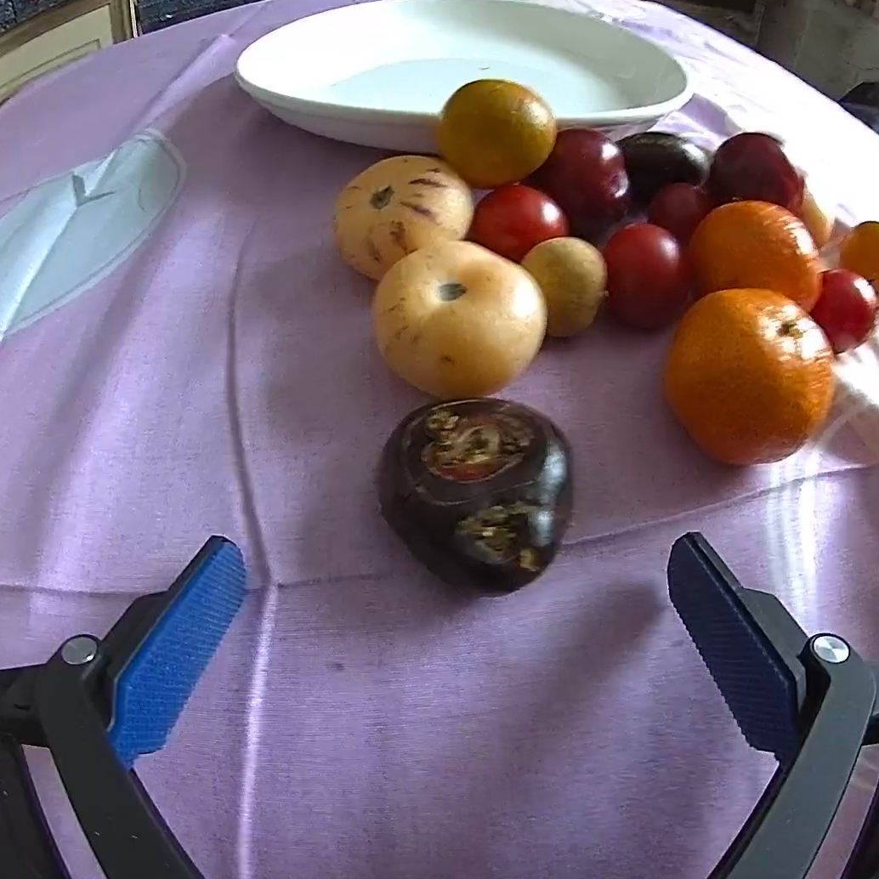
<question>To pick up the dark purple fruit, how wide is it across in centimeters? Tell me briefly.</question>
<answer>roughly 4.1 centimeters</answer>
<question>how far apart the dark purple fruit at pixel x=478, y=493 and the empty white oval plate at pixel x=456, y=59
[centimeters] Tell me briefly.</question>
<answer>The distance is about 30.5 centimeters.</answer>
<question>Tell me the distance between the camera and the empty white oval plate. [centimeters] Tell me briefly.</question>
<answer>Around 29.5 centimeters.</answer>
